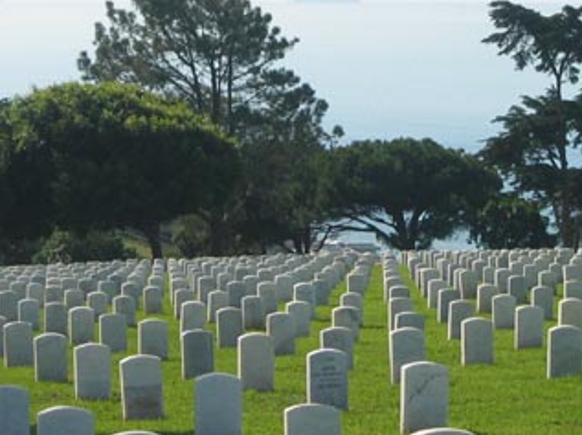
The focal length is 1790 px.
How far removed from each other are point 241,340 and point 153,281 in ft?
44.1

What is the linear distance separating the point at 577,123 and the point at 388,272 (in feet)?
93.6

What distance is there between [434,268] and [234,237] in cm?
3671

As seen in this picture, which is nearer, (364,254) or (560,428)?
(560,428)

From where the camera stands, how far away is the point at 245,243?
238 feet

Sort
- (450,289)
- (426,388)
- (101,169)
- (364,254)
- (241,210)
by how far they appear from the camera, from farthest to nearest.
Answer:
(241,210) > (101,169) > (364,254) > (450,289) > (426,388)

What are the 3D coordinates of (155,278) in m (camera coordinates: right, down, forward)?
(-2.46, 1.10, 32.78)

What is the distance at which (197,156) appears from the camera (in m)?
61.0

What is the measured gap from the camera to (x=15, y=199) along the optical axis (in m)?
58.8

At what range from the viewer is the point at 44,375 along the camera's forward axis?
788 inches

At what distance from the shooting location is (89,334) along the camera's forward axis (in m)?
24.3

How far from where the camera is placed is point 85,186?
194 feet

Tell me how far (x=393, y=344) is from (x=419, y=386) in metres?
4.13

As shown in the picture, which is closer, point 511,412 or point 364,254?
point 511,412

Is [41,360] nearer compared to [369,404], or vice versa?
[369,404]

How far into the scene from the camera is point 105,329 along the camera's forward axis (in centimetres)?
2303

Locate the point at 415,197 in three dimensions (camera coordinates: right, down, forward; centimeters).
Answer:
(482, -78, 6910)

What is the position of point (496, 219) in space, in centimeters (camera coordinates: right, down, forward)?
(759, 7, 6590)

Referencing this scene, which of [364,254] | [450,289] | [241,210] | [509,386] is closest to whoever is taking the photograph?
[509,386]

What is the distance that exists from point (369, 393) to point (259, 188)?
2298 inches

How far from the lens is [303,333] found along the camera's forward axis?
80.4 feet

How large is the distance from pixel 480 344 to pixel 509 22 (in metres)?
47.3

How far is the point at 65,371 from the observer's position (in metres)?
20.1
